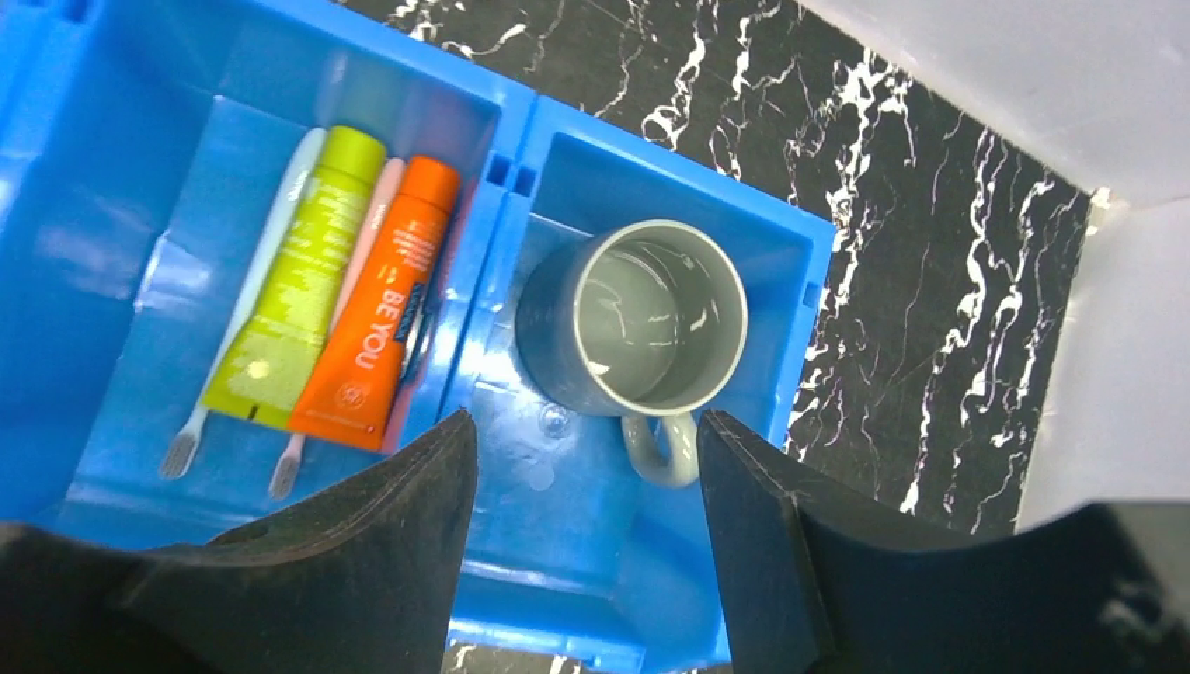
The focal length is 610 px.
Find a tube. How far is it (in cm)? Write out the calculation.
Location: (344, 403)
Endpoints: (332, 440), (418, 158)
Size in the image = sqrt((418 - 332)^2 + (440 - 158)^2) = 295 px
True size ≈ 14.8 cm
Distance from the camera = focal length * true size / size in the image = 610 * 14.8 / 295 = 30.6 cm
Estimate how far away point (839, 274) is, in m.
0.42
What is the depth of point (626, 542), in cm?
36.2
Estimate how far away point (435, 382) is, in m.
0.23
